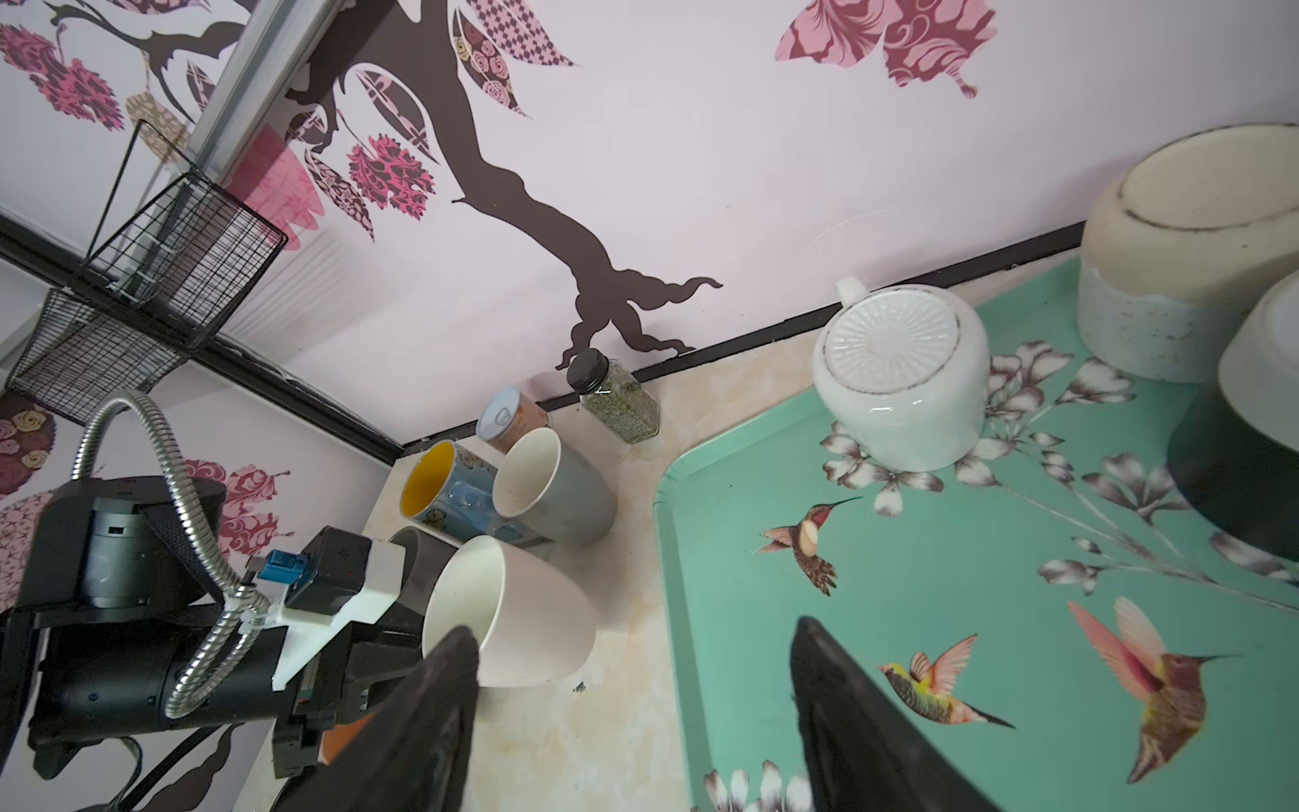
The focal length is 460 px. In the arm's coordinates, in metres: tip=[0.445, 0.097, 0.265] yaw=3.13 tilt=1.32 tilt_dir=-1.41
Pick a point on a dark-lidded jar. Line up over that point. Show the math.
Dark-lidded jar: pixel (616, 398)
Going straight down, the gripper lands at: (892, 787)
Offset right in the picture ~ -0.125 m
Offset up in the picture ~ 0.273 m
Picture right, in the arm's axes = (cos(yaw), sin(yaw)) = (cos(3.13), sin(3.13)) = (-1.000, 0.012)
Picture up, in the arm's axes = (-sin(yaw), cos(yaw)) = (-0.012, -1.000)
Move = offset right * picture right + offset up * picture up = -0.125 * (-1.000, 0.012) + 0.273 * (-0.012, -1.000) = (0.122, -0.275) m
Target = tip + move = (0.445, 0.097) + (0.122, -0.275) = (0.567, -0.178) m
Length of the move = sqrt(0.122**2 + (-0.275)**2) = 0.301 m
Lined up before moving (within 0.02 m)? 0.301 >= 0.02, so no
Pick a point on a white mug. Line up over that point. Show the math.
White mug: pixel (534, 644)
Going straight down, the gripper lands at: (892, 787)
Offset right in the picture ~ -0.165 m
Offset up in the picture ~ 0.069 m
Picture right, in the arm's axes = (cos(yaw), sin(yaw)) = (cos(3.13), sin(3.13)) = (-1.000, 0.012)
Picture up, in the arm's axes = (-sin(yaw), cos(yaw)) = (-0.012, -1.000)
Move = offset right * picture right + offset up * picture up = -0.165 * (-1.000, 0.012) + 0.069 * (-0.012, -1.000) = (0.164, -0.071) m
Target = tip + move = (0.445, 0.097) + (0.164, -0.071) = (0.609, 0.026) m
Length of the move = sqrt(0.164**2 + (-0.071)**2) = 0.179 m
Lined up before moving (within 0.02 m)? 0.179 >= 0.02, so no
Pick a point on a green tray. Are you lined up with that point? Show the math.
Green tray: pixel (1026, 536)
Going straight down, the gripper lands at: (892, 787)
Offset right in the picture ~ 0.112 m
Offset up in the picture ~ 0.093 m
Picture right, in the arm's axes = (cos(yaw), sin(yaw)) = (cos(3.13), sin(3.13)) = (-1.000, 0.012)
Picture up, in the arm's axes = (-sin(yaw), cos(yaw)) = (-0.012, -1.000)
Move = offset right * picture right + offset up * picture up = 0.112 * (-1.000, 0.012) + 0.093 * (-0.012, -1.000) = (-0.113, -0.092) m
Target = tip + move = (0.445, 0.097) + (-0.113, -0.092) = (0.332, 0.005) m
Length of the move = sqrt((-0.113)**2 + (-0.092)**2) = 0.146 m
Lined up (within 0.02 m)? 0.146 >= 0.02, so no
